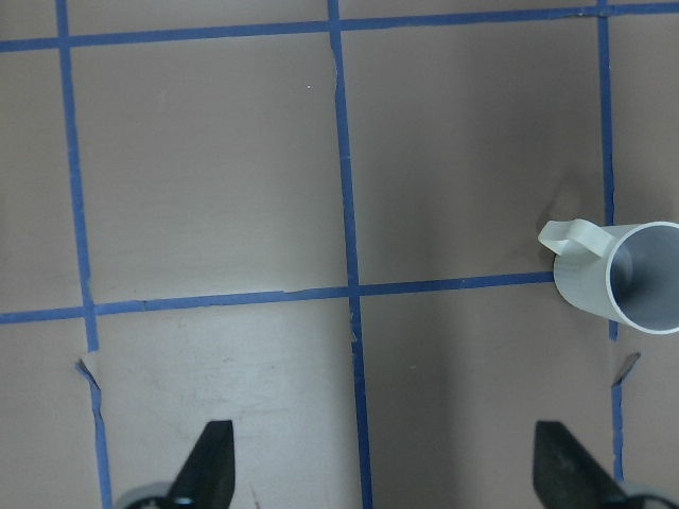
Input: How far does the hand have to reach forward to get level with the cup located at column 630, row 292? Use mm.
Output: 290
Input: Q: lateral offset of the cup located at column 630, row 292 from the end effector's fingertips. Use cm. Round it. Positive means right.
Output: 25
